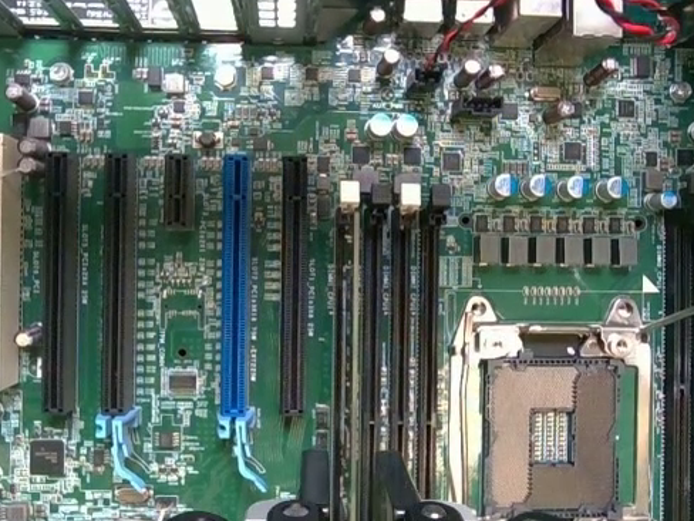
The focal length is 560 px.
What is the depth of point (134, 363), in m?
0.20
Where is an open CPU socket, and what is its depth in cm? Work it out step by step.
Pixel: (551, 422)
Edges: (448, 421), (650, 423)
Apparent size = √((650 − 448)² + (423 − 421)²) = 202 px
Physical size ≈ 7.8 cm
Distance from the camera = focal length × physical size ÷ apparent size = 560 × 7.8 ÷ 202 = 21.6 cm
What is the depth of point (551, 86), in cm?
21.0
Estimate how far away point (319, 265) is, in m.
0.20
